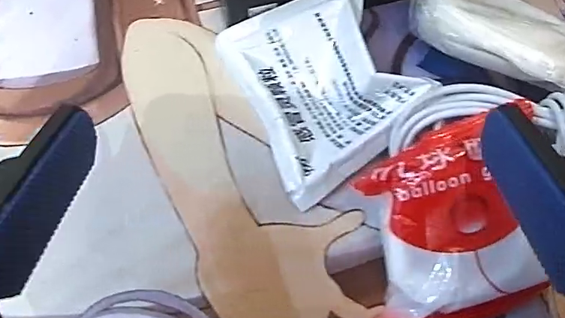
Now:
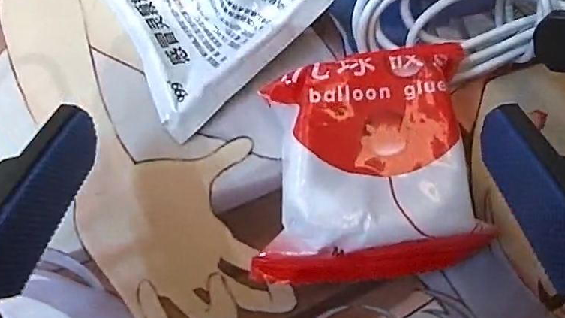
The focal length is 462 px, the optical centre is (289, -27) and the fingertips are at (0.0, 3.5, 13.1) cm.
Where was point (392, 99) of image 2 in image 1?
[472, 183]
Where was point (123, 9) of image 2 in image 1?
[252, 85]
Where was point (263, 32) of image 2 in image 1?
[385, 122]
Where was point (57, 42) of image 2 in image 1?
[183, 107]
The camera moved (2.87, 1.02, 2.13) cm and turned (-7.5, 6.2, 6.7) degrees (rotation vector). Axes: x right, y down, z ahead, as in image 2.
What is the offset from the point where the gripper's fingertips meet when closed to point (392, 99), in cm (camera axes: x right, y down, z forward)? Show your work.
Match in image 1: (472, 183)
Lens distortion: too large to triangulate
Estimated depth ≈ 11.2 cm
Right of the camera ≈ 2.6 cm
Down from the camera ≈ 3.2 cm
From the fingertips = (right, down, depth) − fingertips = (2.6, 3.2, 11.2) − (0.0, 3.5, 13.1) = (2.6, -0.3, -1.9) cm
If I closed now, would that point be between the fingertips? maybe
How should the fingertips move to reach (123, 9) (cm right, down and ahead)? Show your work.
Match in image 1: (252, 85)
Lens distortion: too large to triangulate
Estimated depth ≈ 15.1 cm
Right of the camera ≈ -5.7 cm
Down from the camera ≈ 1.2 cm
From the fingertips = (right, down, depth) − fingertips = (-5.7, 1.2, 15.1) − (0.0, 3.5, 13.1) = (-5.7, -2.3, 2.0) cm
If I closed now, would that point be between the fingertips? no
